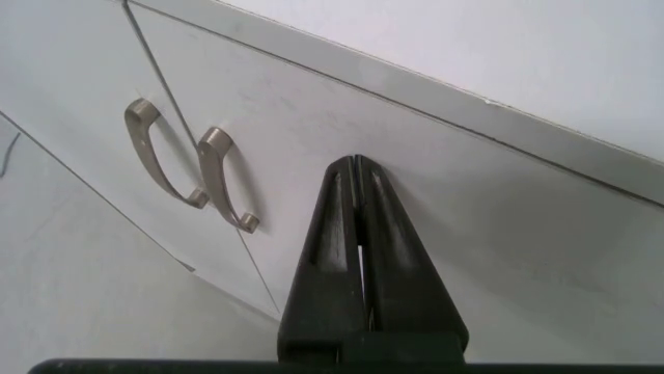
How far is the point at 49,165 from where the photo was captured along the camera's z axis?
1.182 metres

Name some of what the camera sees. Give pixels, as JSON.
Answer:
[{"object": "handles", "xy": [215, 175]}]

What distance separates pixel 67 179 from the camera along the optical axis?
45.29 inches
